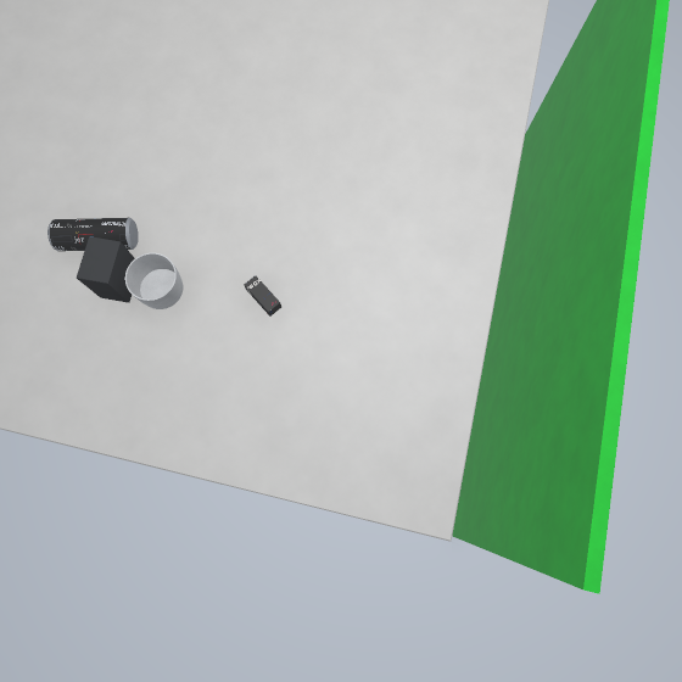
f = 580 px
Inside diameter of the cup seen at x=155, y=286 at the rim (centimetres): 7.7
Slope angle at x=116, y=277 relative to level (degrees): 89
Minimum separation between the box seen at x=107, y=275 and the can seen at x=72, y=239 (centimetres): 0.9
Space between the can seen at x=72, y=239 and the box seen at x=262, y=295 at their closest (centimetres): 20.1
